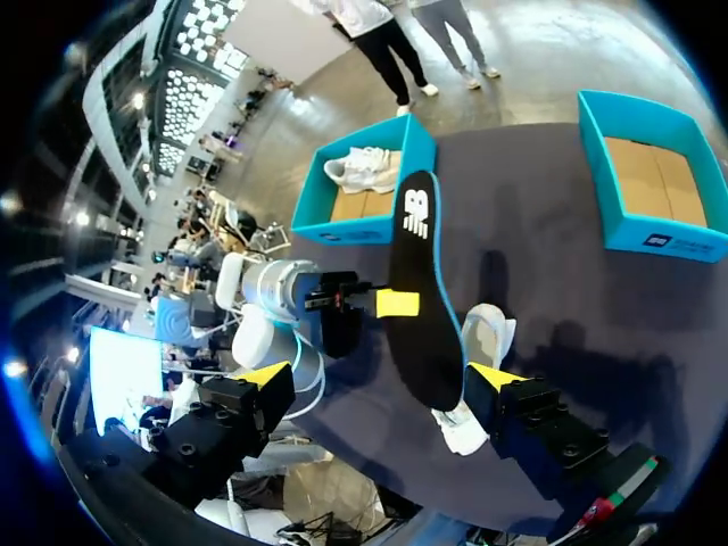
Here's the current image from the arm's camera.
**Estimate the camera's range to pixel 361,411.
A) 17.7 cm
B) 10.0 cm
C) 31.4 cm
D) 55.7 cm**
D)

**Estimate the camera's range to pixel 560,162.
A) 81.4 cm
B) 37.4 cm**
B)

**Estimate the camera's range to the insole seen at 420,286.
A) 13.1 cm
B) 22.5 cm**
B)

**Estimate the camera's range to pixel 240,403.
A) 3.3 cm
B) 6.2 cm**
B)

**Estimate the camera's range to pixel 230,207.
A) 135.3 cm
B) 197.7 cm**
B)

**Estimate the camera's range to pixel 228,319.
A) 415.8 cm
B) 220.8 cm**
B)

